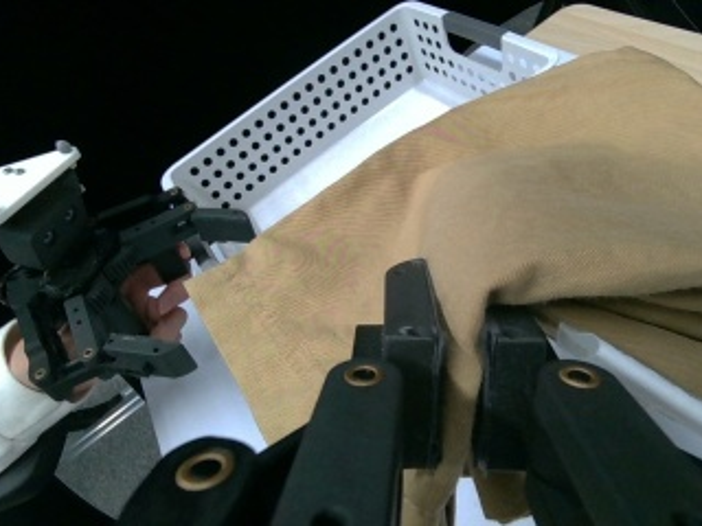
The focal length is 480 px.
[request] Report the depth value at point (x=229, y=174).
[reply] 47.5 cm.
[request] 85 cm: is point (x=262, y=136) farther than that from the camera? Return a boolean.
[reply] False
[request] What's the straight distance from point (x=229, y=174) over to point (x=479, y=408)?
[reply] 43.3 cm.
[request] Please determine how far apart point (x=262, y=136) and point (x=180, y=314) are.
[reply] 19.8 cm.
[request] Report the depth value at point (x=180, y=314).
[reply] 36.0 cm.
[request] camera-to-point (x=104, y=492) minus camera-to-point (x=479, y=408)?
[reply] 119.1 cm.
